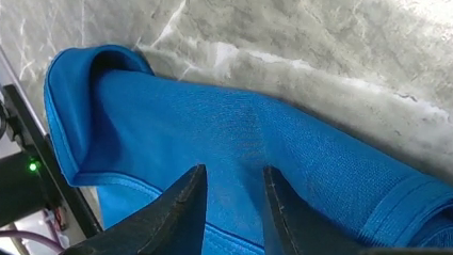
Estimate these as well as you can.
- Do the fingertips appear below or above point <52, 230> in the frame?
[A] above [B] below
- A
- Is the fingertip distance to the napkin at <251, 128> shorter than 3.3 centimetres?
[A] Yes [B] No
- A
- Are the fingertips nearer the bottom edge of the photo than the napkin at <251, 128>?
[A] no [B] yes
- B
